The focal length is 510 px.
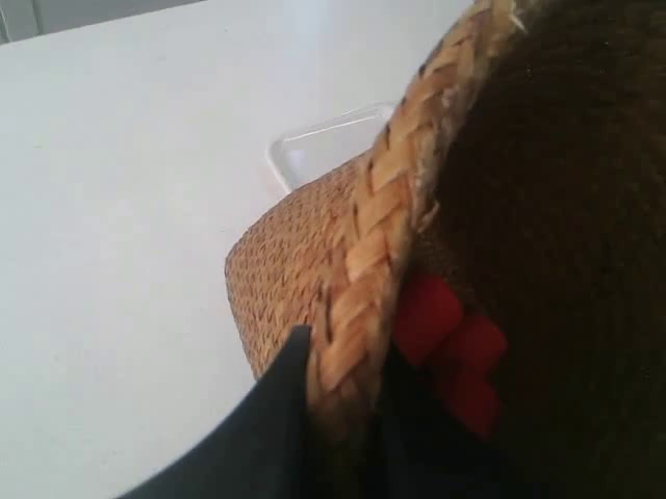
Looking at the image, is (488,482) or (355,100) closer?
(488,482)

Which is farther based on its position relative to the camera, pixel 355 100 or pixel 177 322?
pixel 355 100

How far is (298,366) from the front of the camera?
9.5 centimetres

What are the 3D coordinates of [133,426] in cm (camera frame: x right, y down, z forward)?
(-15.0, 15.2, 39.2)

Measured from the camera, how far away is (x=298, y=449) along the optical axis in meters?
0.072

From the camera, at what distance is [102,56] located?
584mm

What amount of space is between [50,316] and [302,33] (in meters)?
0.465

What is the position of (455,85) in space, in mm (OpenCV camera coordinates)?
(20, -23, 84)

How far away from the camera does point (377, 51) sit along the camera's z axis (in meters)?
0.703

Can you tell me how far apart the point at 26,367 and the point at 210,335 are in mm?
138

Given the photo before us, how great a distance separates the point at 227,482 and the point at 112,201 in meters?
0.474

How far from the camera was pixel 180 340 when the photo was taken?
1.427 ft

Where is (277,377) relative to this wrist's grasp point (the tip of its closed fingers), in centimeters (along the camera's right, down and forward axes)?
(-1.1, -0.5, -2.9)

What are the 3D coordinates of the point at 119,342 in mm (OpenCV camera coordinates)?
(-173, 95, 422)

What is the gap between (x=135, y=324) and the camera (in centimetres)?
43.3

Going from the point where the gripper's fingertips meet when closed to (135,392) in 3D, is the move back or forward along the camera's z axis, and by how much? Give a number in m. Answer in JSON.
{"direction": "forward", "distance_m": 0.285}

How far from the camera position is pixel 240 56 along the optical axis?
2.088 feet

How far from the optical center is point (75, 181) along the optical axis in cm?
49.1

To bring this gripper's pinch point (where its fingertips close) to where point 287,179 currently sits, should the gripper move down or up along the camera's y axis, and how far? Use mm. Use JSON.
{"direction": "up", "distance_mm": 83}

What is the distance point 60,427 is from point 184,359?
3.85 inches

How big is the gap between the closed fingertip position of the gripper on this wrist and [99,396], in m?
0.344

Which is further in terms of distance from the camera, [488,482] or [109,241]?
[109,241]

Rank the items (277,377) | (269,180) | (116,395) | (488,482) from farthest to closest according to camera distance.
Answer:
(269,180), (116,395), (277,377), (488,482)

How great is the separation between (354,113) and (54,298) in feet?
1.236

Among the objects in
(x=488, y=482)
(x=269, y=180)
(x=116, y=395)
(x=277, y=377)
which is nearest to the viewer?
(x=488, y=482)

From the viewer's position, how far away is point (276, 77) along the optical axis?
632 millimetres

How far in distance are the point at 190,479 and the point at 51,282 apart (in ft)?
1.418
